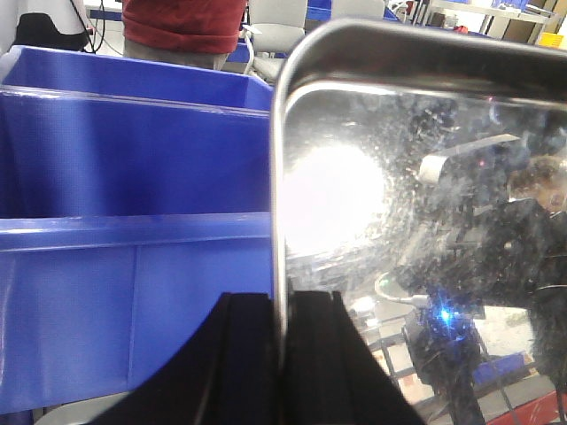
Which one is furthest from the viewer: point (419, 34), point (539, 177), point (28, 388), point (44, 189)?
point (44, 189)

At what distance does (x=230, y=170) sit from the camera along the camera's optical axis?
2.050 ft

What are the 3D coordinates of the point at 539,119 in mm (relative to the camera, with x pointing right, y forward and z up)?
(122, 204, 33)

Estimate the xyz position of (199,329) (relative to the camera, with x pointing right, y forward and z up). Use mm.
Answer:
(-16, 98, -30)

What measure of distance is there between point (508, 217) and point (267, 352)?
15.3cm

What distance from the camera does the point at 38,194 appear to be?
55.2cm

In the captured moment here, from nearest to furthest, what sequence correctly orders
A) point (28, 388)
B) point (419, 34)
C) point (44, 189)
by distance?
point (419, 34) < point (28, 388) < point (44, 189)

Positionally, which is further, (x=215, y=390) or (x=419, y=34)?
(x=419, y=34)

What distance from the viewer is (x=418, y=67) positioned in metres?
0.172

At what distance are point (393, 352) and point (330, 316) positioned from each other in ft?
0.324

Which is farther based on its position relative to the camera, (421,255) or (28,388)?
(28,388)

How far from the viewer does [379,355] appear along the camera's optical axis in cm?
18.6

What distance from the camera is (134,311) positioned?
355mm

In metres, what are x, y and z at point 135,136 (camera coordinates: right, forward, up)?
(-0.177, 0.567, 0.072)

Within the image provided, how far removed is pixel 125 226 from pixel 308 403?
0.877 ft

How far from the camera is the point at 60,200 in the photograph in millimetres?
565

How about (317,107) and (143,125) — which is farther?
(143,125)

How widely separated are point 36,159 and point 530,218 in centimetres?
51.2

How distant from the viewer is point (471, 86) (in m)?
0.187

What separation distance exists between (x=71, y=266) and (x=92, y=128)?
26.7 centimetres

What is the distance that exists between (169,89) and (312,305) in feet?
2.373

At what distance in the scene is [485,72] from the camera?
0.598 ft

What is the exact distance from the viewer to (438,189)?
18.5 cm
